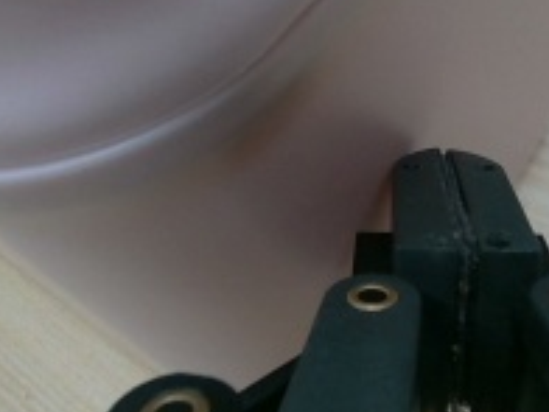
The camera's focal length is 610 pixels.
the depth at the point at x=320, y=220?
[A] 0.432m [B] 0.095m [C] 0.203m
[B]
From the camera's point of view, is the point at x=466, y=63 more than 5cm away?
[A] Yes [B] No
[A]
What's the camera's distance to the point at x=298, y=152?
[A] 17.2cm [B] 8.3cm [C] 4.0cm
[B]
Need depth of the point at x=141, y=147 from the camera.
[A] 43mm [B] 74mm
[B]
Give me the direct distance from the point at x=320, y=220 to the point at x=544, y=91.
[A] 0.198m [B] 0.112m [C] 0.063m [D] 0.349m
[B]
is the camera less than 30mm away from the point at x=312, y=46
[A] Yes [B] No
[B]
